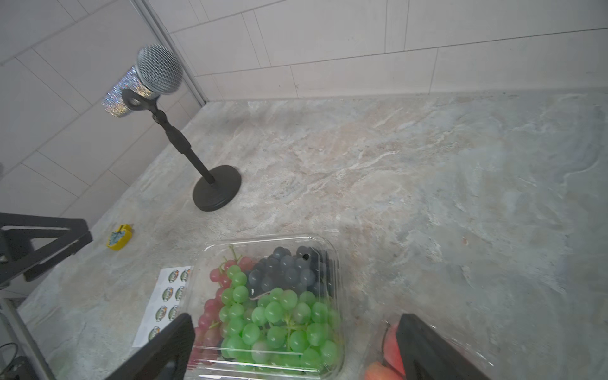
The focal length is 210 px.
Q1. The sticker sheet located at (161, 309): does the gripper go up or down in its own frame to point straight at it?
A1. Down.

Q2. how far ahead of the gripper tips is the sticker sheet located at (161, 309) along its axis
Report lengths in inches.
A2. About 7.2 inches.

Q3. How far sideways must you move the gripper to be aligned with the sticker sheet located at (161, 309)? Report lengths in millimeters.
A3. Left: 228 millimeters.

